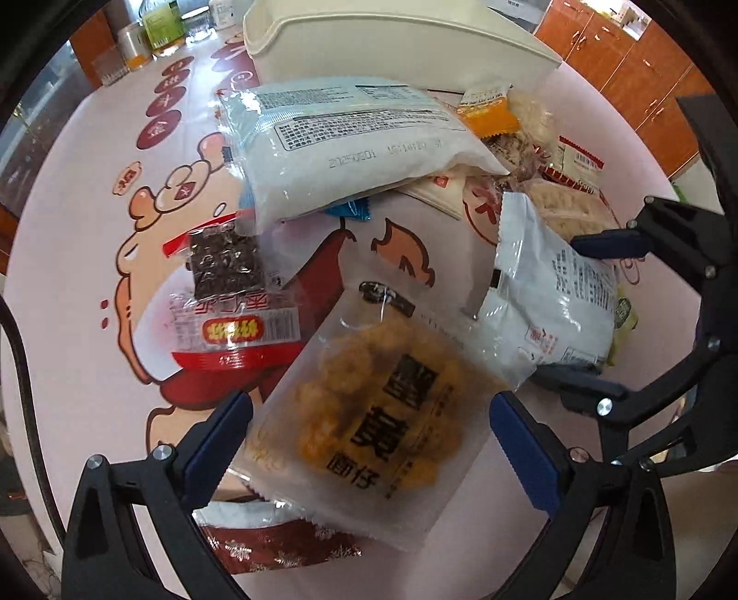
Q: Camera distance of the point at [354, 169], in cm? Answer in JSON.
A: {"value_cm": 11.1}
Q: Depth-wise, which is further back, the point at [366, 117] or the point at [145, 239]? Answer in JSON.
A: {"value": "point at [145, 239]"}
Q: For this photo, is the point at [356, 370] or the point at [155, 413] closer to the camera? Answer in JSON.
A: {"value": "point at [356, 370]"}
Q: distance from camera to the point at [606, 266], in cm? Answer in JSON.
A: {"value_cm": 12.0}
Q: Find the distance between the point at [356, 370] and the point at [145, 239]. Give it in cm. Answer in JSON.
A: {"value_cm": 17.6}
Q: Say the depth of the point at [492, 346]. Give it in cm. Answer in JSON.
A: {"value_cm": 11.9}
